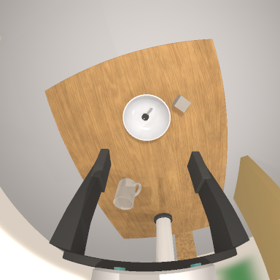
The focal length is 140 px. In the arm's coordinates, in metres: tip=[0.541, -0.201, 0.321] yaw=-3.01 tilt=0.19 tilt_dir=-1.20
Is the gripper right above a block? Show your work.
Block: at (182, 103)
Spot straight below the gripper: (149, 108)
Gap right in the image ≈ 0.087 m
Gap up in the image ≈ 0.024 m
Image right, in the arm's axes = (cos(yaw), sin(yaw)) = (cos(-3.01), sin(-3.01)) = (-0.991, -0.131)
Image up, in the arm's axes = (-sin(yaw), cos(yaw)) = (0.131, -0.991)
Move = gap right × image right + gap up × image up = 0.087 × (-0.991, -0.131) + 0.024 × (0.131, -0.991) = (-0.083, -0.035) m
Target = tip + move = (0.541, -0.201) + (-0.083, -0.035) = (0.458, -0.236) m
Distance to move = √((-0.083)² + (-0.035)²) = 0.090 m
Lined up (within 0.02 m)? 0.090 ≥ 0.02, so no
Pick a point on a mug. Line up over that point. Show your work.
Mug: at (126, 192)
Spot straight below the gripper: (149, 108)
Gap right in the image ≈ -0.060 m
Gap up in the image ≈ -0.264 m
Image right, in the arm's axes = (cos(yaw), sin(yaw)) = (cos(-3.01), sin(-3.01)) = (-0.991, -0.131)
Image up, in the arm's axes = (-sin(yaw), cos(yaw)) = (0.131, -0.991)
Move = gap right × image right + gap up × image up = -0.060 × (-0.991, -0.131) + (-0.264) × (0.131, -0.991) = (0.025, 0.269) m
Target = tip + move = (0.541, -0.201) + (0.025, 0.269) = (0.566, 0.068) m
Distance to move = √(0.025² + 0.269²) = 0.270 m
Lined up already (within 0.02 m)? 0.270 ≥ 0.02, so no
